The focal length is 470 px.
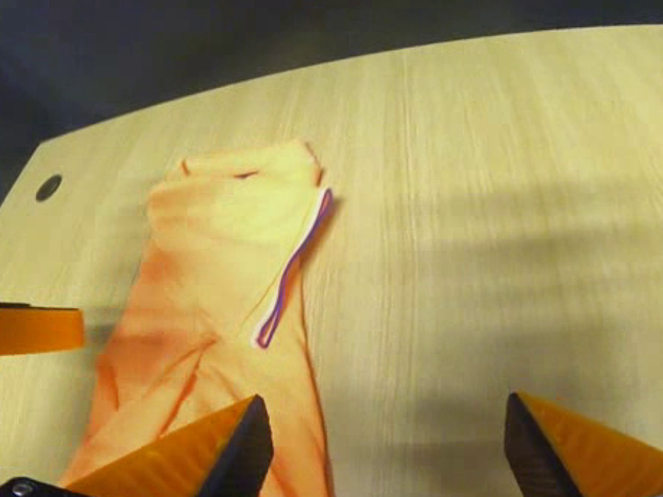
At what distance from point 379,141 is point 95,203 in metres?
0.374

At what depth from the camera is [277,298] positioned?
34.2 cm

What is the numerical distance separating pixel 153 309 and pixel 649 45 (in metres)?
0.624

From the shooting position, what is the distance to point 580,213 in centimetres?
32.5

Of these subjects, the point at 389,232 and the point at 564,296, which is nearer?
the point at 564,296

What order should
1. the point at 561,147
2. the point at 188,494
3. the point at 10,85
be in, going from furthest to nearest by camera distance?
the point at 10,85
the point at 561,147
the point at 188,494

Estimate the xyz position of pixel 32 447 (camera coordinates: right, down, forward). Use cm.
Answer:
(-29.2, 22.1, 33.9)

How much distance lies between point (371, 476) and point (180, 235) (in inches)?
12.13

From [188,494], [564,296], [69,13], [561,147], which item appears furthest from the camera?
[69,13]

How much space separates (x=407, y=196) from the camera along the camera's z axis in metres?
0.395

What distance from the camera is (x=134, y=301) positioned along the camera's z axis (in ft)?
1.305

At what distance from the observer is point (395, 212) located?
0.389 m

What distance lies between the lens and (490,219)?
351 millimetres

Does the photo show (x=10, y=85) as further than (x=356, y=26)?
Yes

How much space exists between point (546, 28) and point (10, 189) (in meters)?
0.919

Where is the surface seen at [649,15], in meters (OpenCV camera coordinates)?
(0.376, -0.313, 0.389)

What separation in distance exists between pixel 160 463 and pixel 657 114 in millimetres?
483

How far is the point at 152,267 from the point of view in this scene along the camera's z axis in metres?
0.422

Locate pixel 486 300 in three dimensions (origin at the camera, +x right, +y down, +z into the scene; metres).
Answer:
(0.109, 0.043, 0.312)

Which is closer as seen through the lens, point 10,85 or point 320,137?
point 320,137

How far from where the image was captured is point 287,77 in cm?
57.3

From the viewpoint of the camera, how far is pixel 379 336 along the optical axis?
319 mm

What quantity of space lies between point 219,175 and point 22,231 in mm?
356
